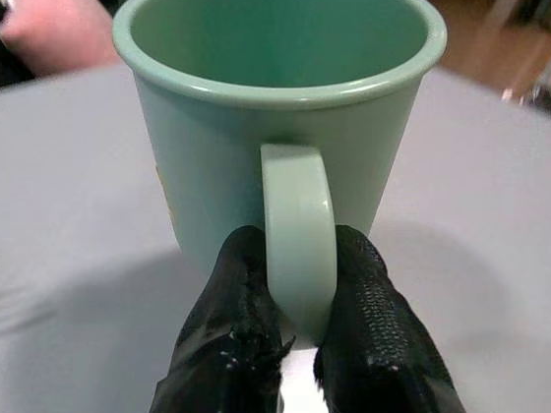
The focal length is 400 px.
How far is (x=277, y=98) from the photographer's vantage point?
72 millimetres

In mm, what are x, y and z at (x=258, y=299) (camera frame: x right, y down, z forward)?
(-3, 15, 63)

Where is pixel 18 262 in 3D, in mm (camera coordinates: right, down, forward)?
(-120, 26, 181)

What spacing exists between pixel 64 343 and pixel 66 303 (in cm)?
1.9

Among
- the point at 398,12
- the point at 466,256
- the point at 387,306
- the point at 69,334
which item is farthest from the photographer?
the point at 466,256

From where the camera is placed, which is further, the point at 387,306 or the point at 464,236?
the point at 464,236

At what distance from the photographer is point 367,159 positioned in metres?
0.095

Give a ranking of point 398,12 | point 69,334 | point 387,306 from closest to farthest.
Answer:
point 387,306
point 398,12
point 69,334

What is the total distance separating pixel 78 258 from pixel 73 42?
1.540 feet

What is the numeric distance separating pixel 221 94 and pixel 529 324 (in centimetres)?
20.1

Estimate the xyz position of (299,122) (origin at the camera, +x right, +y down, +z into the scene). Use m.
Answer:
(0.005, -0.016, 0.077)

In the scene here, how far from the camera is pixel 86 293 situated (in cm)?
17.5

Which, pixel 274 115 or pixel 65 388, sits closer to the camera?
pixel 274 115

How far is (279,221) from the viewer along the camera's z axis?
2.58 inches

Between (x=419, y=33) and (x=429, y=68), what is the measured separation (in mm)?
27

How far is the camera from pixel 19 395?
143 mm

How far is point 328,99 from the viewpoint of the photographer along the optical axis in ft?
0.241

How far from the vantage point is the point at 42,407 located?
142 millimetres

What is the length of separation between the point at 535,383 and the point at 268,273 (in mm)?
172

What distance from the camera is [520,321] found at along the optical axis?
0.659 feet

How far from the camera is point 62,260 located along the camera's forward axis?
0.611 feet
